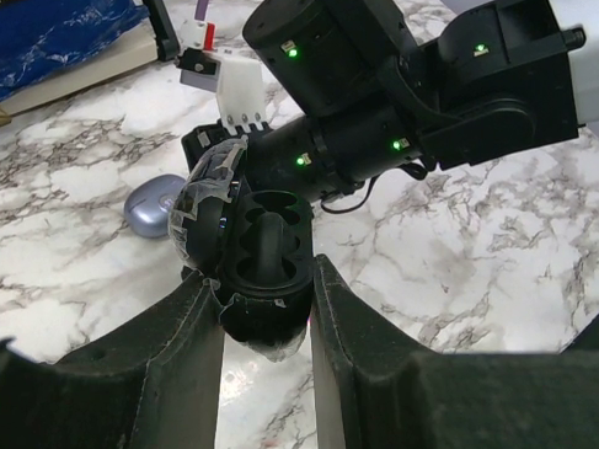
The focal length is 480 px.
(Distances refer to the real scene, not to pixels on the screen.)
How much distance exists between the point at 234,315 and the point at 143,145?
1.265 ft

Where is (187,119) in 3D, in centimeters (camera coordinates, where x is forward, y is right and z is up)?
(49.4, -11.6, 10.9)

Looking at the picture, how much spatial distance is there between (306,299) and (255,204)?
0.099ft

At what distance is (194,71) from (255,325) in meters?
0.26

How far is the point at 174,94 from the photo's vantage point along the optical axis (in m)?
0.51

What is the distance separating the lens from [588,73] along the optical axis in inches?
8.83

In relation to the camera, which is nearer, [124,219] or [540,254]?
[124,219]

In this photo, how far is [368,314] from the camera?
9.5 cm

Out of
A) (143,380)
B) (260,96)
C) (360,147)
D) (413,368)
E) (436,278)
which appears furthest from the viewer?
(436,278)

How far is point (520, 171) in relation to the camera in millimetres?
599

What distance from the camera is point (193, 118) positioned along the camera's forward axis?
498 mm

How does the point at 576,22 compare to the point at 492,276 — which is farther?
the point at 492,276

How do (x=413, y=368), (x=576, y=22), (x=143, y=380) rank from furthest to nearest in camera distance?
(x=576, y=22)
(x=143, y=380)
(x=413, y=368)

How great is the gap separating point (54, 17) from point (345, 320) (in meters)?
0.44

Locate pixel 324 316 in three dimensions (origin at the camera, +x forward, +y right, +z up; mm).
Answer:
(95, 5, -18)

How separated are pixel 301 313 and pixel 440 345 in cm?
34.6

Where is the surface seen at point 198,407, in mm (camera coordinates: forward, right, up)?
(95, -20, -36)

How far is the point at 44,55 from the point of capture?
1.344 ft

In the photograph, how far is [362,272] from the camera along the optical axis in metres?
0.45

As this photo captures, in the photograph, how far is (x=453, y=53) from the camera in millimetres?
256

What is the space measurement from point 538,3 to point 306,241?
207 millimetres

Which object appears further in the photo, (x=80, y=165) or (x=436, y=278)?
(x=436, y=278)

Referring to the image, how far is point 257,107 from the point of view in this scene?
347 mm
